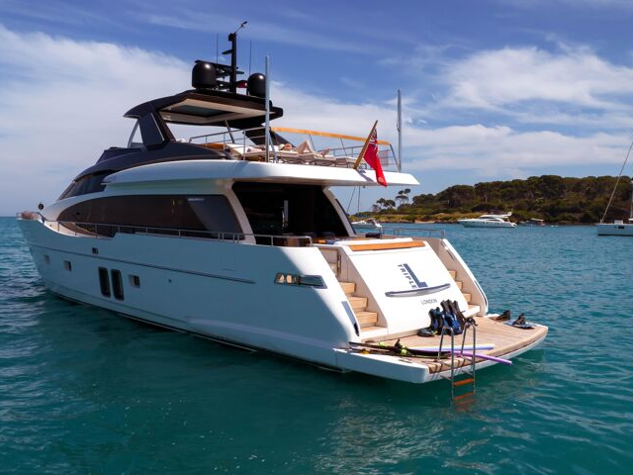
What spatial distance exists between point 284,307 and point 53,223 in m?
9.66

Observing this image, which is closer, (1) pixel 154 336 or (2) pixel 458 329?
(2) pixel 458 329

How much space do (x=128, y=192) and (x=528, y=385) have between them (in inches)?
363

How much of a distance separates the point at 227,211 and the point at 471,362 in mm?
5069

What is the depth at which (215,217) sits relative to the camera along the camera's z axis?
384 inches

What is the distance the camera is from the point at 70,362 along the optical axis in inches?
345

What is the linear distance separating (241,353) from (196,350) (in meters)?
0.92

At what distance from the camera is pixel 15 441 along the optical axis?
5831 millimetres

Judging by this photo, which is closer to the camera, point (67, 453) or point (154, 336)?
point (67, 453)

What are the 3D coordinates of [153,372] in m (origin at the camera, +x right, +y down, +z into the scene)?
(-2.67, 2.21, 8.25)

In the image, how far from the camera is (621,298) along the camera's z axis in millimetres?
16299

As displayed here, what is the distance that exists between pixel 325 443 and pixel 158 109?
9.14m

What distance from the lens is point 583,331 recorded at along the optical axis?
11.6 metres

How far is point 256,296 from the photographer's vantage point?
8.49 metres

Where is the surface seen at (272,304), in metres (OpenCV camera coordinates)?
(-0.73, 1.08, 8.27)

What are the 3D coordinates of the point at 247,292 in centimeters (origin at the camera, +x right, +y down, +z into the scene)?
(-118, 93, 863)

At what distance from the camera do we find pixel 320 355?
7642mm

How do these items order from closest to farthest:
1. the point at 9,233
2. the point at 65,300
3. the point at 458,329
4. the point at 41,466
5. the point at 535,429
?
the point at 41,466 → the point at 535,429 → the point at 458,329 → the point at 65,300 → the point at 9,233

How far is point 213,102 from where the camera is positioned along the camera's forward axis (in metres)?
12.2

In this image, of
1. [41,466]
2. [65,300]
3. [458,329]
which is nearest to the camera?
[41,466]

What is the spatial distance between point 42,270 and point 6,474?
11131mm

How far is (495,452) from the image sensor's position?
18.7ft

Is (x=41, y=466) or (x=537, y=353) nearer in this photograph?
(x=41, y=466)
